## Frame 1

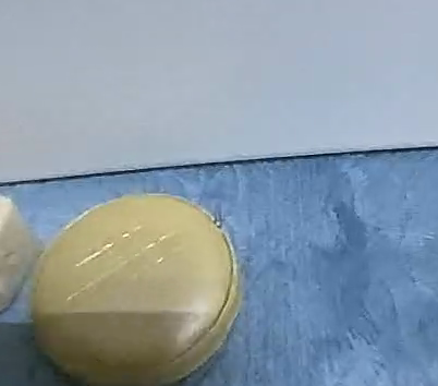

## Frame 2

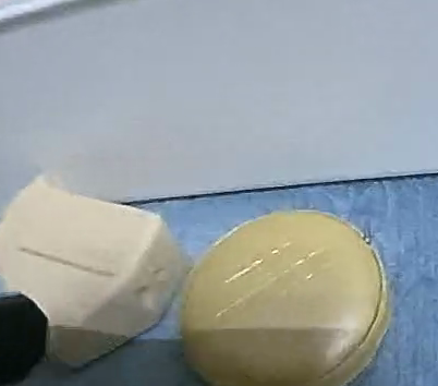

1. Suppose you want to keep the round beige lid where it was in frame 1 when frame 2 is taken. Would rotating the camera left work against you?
yes
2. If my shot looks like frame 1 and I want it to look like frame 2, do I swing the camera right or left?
left
